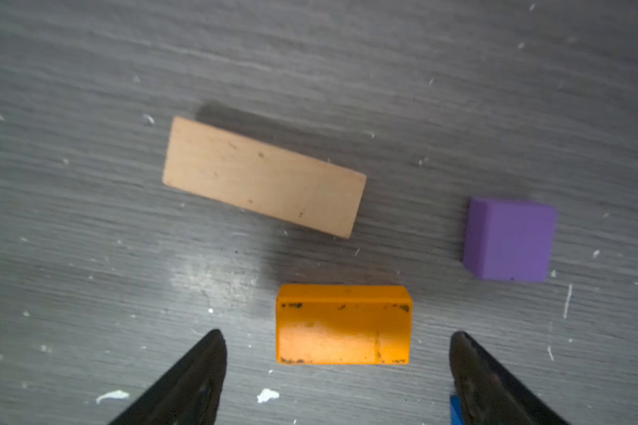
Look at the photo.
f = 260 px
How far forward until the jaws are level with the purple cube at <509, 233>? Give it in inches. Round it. 1 in
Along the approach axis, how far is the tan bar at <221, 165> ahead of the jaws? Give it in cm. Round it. 3 cm
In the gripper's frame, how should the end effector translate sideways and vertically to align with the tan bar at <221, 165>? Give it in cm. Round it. left: 4 cm, up: 5 cm
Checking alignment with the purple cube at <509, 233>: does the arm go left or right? right
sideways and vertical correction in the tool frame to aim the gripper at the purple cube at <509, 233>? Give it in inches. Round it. right: 3 in, up: 1 in
